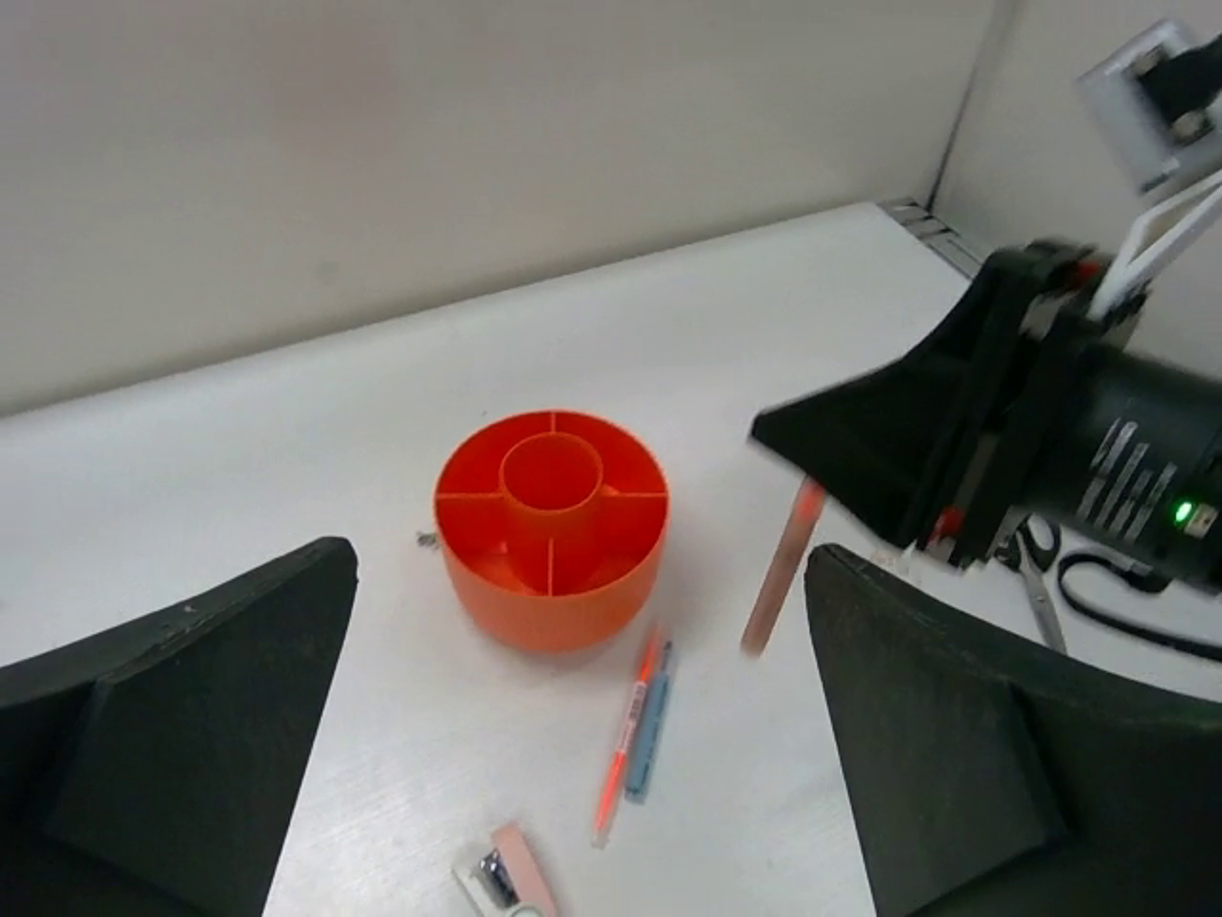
- For a two-finger grasp, how wide is the round orange organiser located at (537, 554)? Answer in a sentence.
- I'd estimate 14.2 centimetres.
- What depth would a depth sensor at the camera report for the black-handled scissors located at (1024, 554)? Tell me briefly.
- Maybe 56.5 centimetres.
- So how far away from us is the orange pen located at (613, 788) in this picture? Tell me briefly.
- 44.8 centimetres from the camera.
